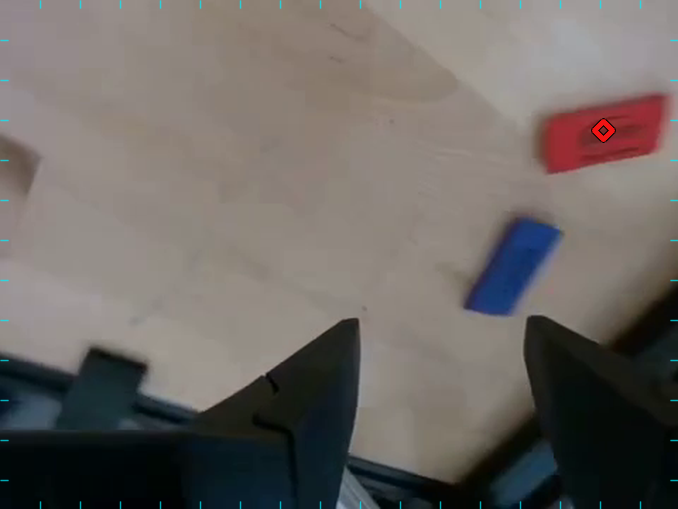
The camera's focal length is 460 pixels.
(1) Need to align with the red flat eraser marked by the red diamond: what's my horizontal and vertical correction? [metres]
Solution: Right: 0.068 metres; up: 0.040 metres.
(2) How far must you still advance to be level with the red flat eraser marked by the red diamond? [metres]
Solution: Approximately 0.083 metres.
